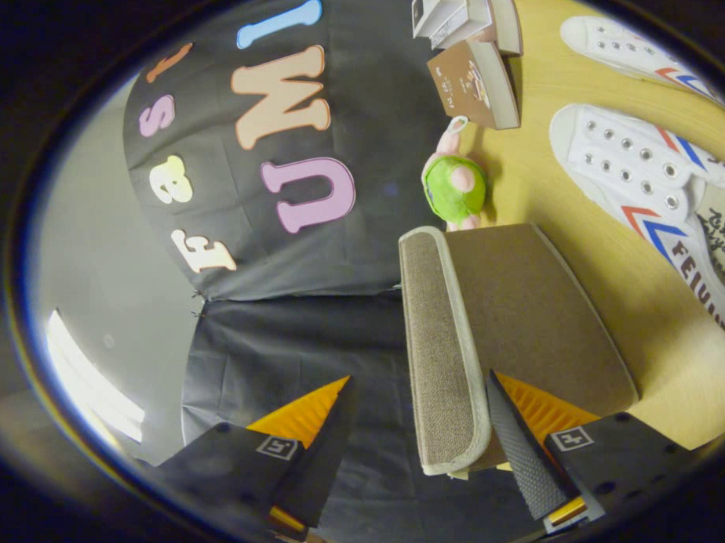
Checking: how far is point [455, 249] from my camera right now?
approx. 9.1 inches
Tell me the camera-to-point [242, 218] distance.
approx. 35.6 inches
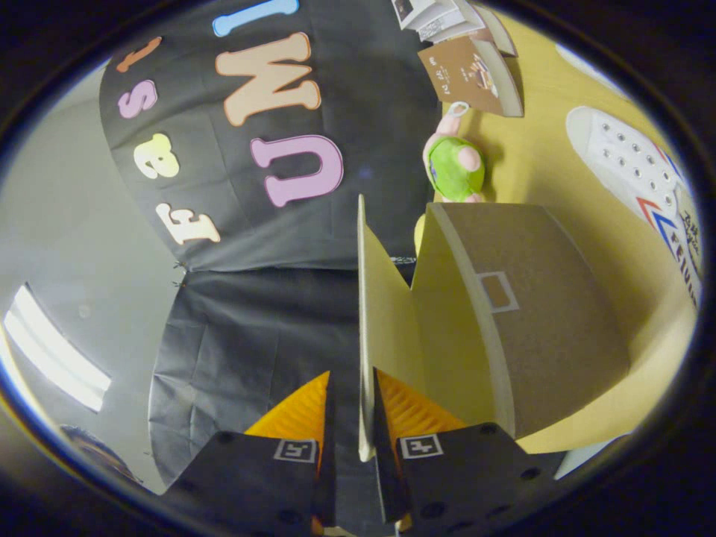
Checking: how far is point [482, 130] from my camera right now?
approx. 13.4 inches
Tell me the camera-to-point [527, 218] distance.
approx. 8.6 inches
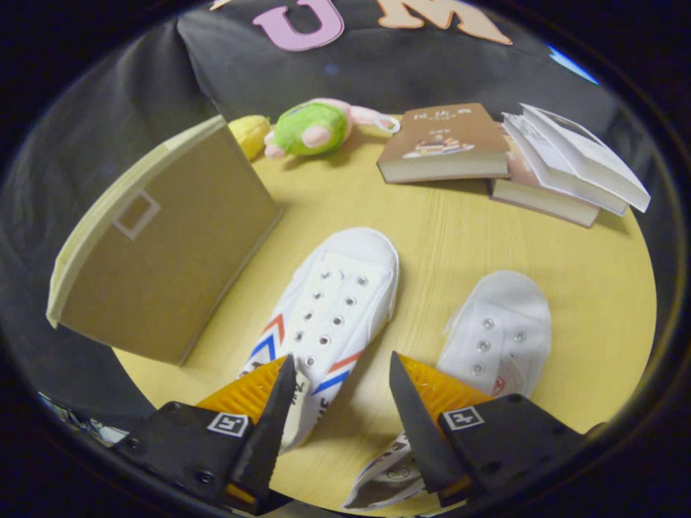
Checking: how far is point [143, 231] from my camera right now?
approx. 5.8 inches
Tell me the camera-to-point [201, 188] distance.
approx. 7.5 inches
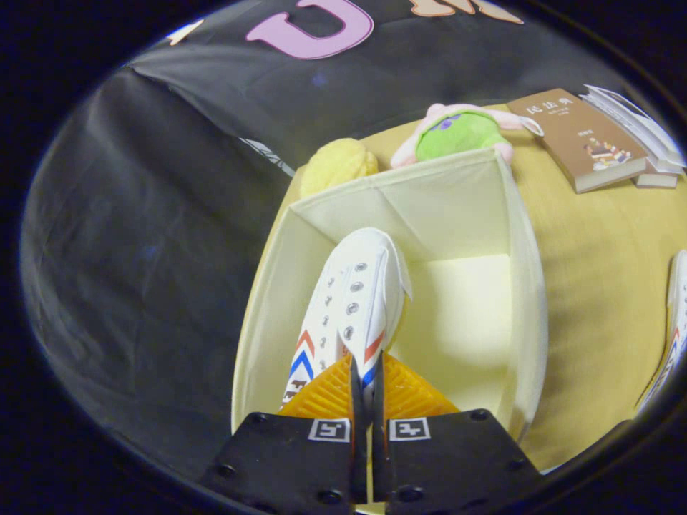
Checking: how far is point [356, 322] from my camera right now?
approx. 5.2 inches
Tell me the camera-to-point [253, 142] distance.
approx. 27.3 inches
